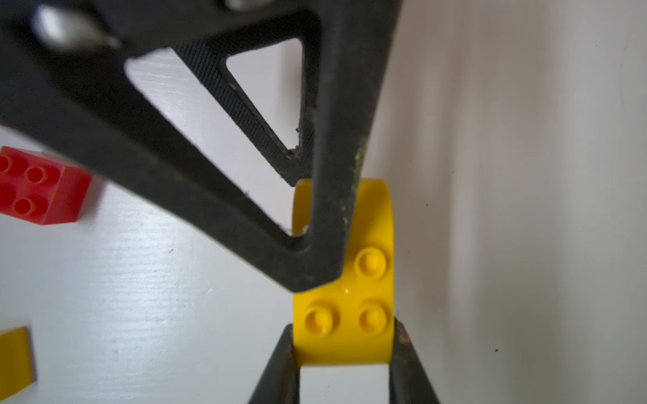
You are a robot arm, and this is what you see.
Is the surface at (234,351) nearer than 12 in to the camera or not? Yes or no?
yes
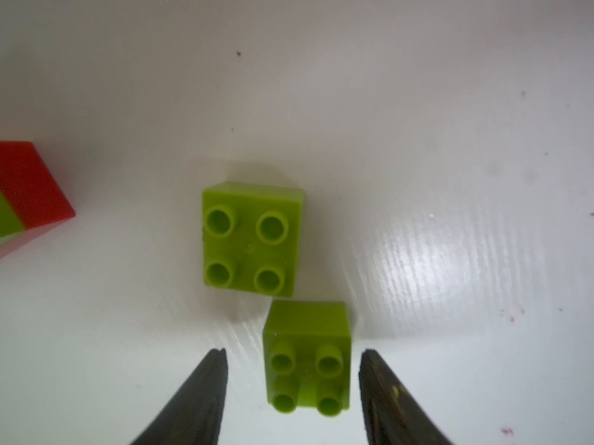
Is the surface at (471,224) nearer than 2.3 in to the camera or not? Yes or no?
no
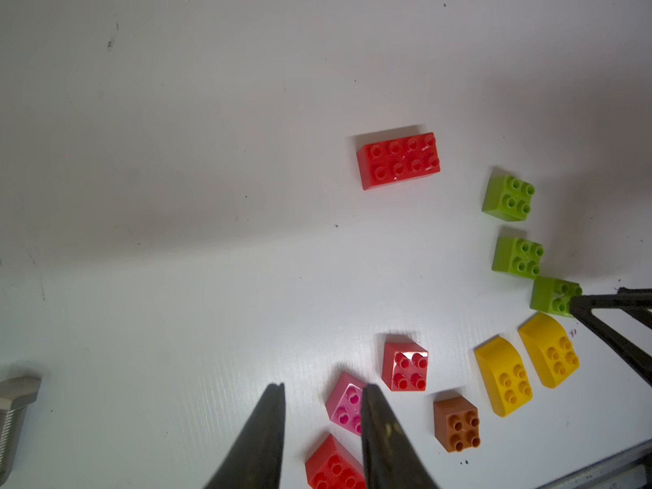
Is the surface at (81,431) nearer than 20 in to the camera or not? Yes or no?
yes
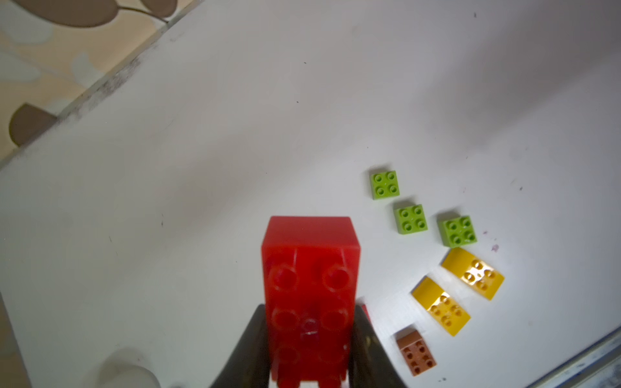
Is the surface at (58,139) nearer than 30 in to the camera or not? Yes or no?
yes
